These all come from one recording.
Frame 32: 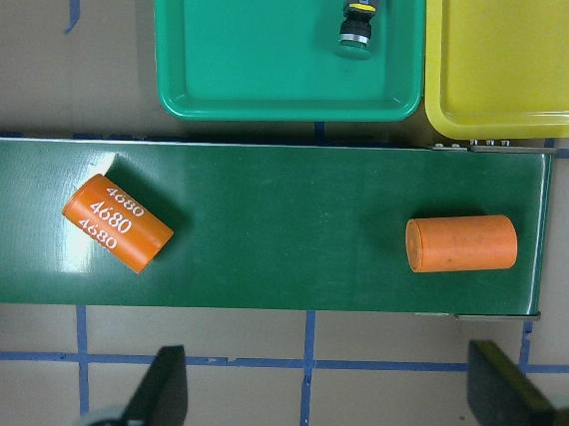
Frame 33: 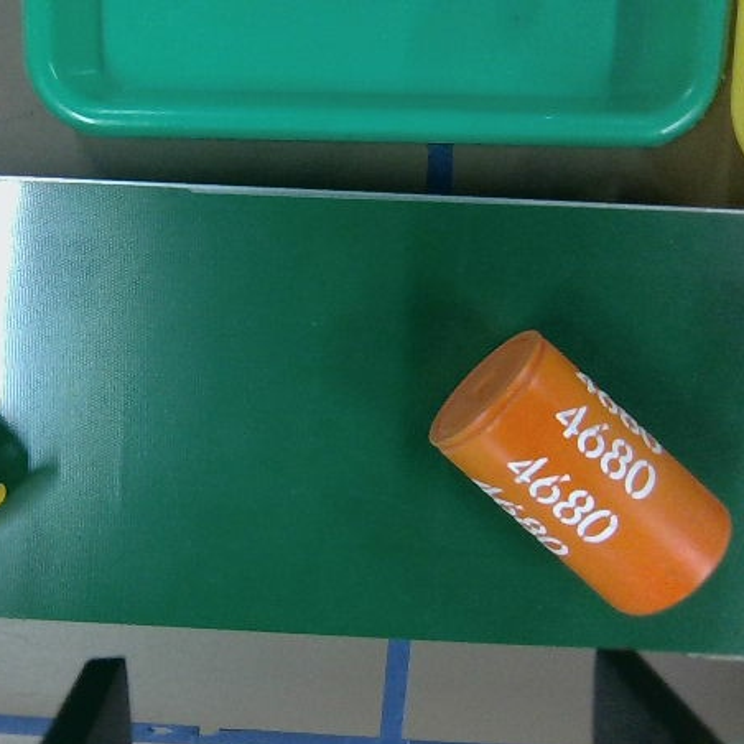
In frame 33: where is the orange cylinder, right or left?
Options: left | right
right
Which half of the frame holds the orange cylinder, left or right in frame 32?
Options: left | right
left
